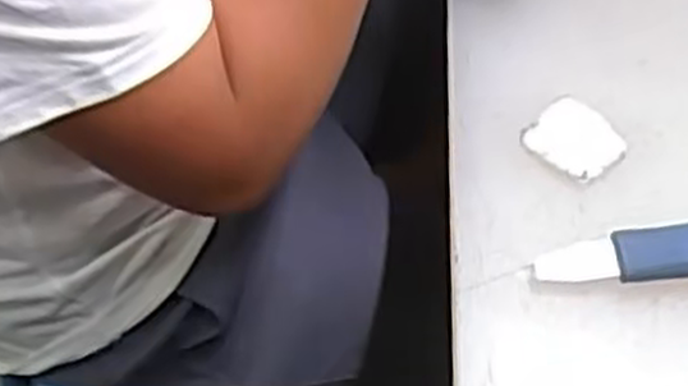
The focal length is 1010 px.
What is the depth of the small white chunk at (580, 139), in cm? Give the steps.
Opposite edges: (540, 113), (616, 163)
Physical size ≈ 5.3 cm
Size in pixels = √((616 - 540)² + (163 - 113)²) = 91 px
Depth = focal length · physical size / size in pixels = 1010 · 5.3 / 91 = 58.8 cm
